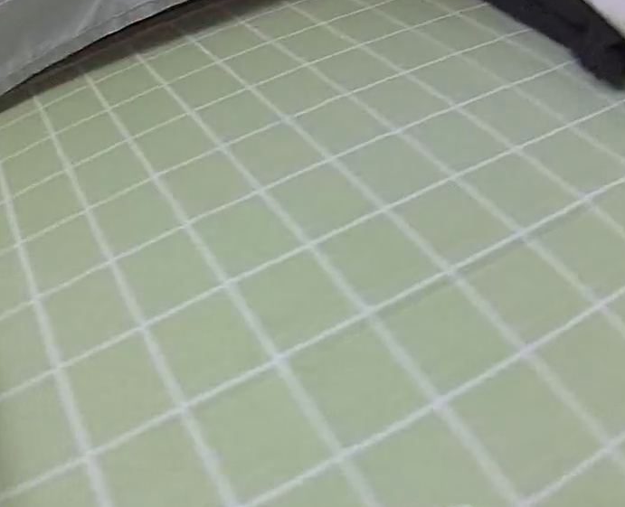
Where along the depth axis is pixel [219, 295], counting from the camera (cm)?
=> 26.7cm.
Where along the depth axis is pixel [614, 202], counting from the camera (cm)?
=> 27.7cm.
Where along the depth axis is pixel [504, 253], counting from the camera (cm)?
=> 26.3cm.
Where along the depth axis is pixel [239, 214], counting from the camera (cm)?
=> 30.2cm.
